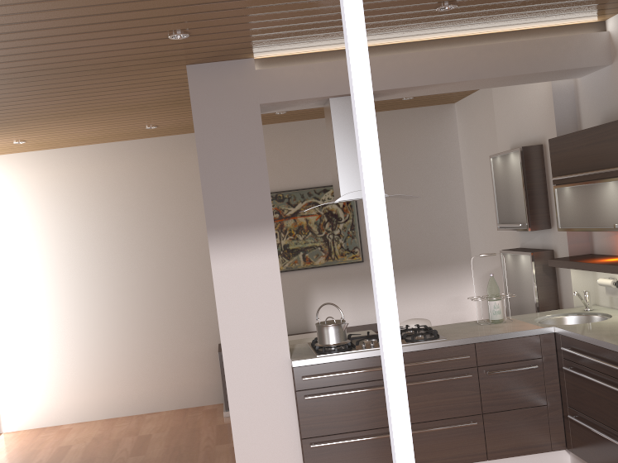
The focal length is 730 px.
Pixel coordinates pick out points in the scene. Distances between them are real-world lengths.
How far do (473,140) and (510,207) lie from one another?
5.41 ft

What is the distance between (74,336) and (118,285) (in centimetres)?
66

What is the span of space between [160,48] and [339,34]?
97 cm

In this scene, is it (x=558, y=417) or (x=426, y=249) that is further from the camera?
(x=426, y=249)

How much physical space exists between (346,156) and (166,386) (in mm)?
3732

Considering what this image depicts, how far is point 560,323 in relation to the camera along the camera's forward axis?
4886mm

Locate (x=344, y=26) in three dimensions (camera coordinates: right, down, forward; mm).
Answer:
(45, -261, 949)

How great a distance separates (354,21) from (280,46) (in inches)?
130

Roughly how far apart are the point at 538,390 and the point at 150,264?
4036 mm

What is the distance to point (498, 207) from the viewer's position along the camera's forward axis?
19.1ft

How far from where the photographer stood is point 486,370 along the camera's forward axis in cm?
442

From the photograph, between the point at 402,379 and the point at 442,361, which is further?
the point at 442,361

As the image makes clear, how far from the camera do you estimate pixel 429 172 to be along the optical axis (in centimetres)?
747

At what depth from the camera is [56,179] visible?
277 inches

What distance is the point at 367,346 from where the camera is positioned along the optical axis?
4.41 m

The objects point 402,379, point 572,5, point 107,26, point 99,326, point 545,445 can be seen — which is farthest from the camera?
point 99,326

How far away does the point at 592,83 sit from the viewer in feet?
15.9

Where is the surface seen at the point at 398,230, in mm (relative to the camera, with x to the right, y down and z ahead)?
(894, -10, 7438)

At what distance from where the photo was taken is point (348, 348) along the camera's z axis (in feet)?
14.5

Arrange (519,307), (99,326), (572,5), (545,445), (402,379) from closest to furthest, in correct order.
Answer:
(402,379) < (572,5) < (545,445) < (519,307) < (99,326)

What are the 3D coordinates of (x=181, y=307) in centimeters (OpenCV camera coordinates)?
(-126, 76, 719)

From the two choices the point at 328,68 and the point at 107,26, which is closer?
the point at 107,26

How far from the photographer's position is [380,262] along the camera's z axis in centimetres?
94
